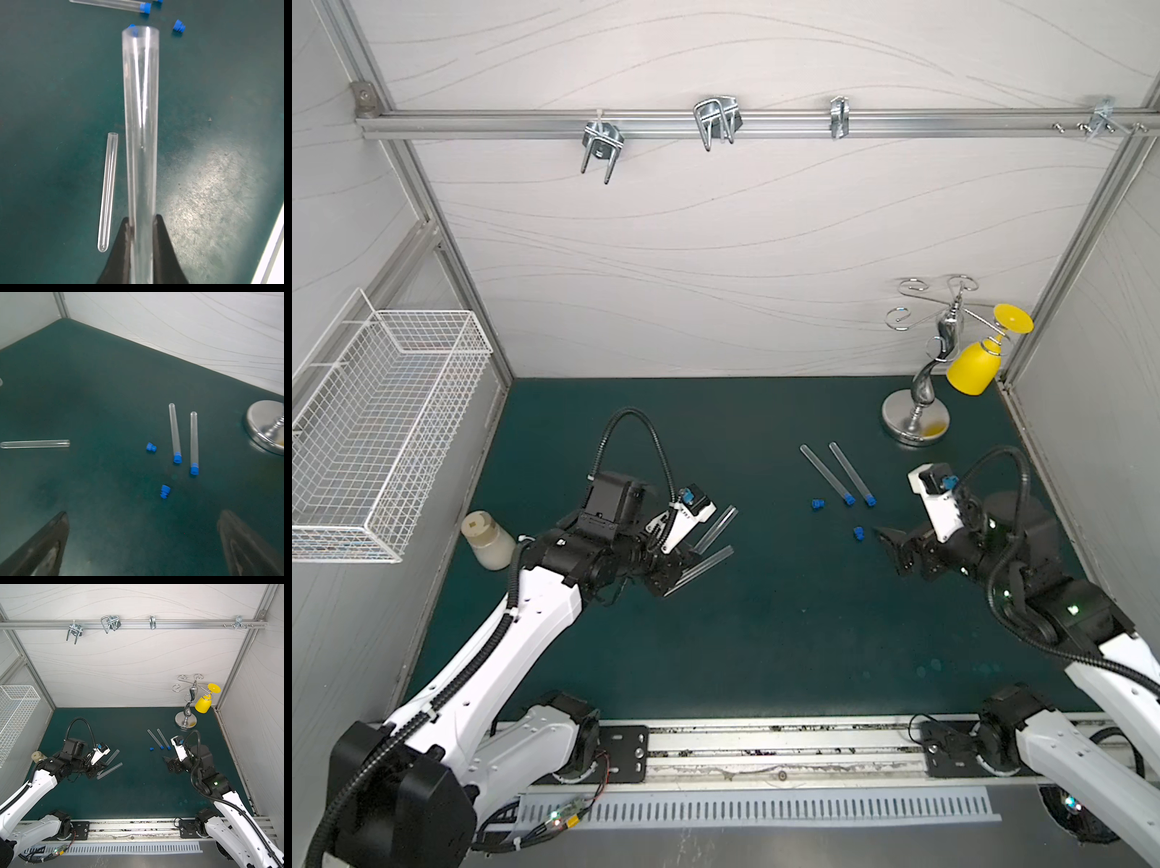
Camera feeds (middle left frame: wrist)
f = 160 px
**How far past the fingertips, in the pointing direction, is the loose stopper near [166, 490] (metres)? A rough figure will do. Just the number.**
0.17

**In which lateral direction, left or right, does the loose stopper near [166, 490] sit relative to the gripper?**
right

